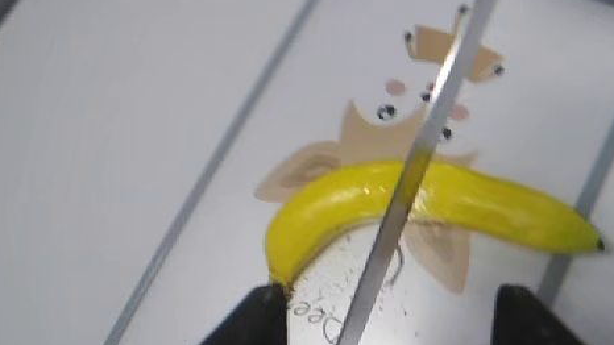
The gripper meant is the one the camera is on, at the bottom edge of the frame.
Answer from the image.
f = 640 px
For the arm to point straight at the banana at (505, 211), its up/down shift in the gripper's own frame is 7.7 centimeters down.
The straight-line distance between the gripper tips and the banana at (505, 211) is 24.4 centimeters.
